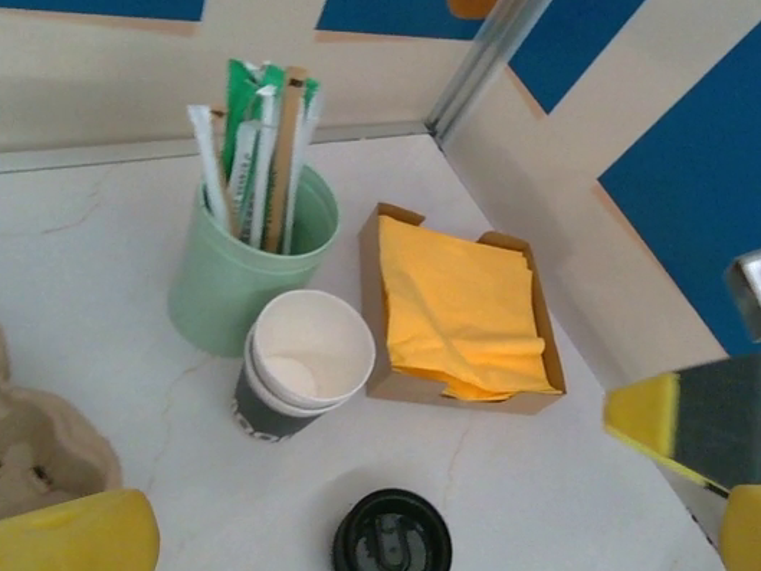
* **tool tip to the pale green cup along axis:** 31 cm
* **the cardboard tray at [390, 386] distance (gripper tips):** 44 cm
* **sideways alignment to the pale green cup:** 15 cm to the left
